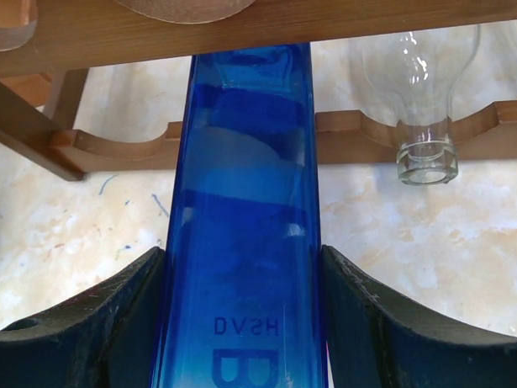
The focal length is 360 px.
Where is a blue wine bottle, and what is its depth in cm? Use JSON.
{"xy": [242, 348], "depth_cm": 11.7}
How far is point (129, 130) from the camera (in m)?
0.30
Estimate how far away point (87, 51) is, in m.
0.16
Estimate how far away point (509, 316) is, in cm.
19.9
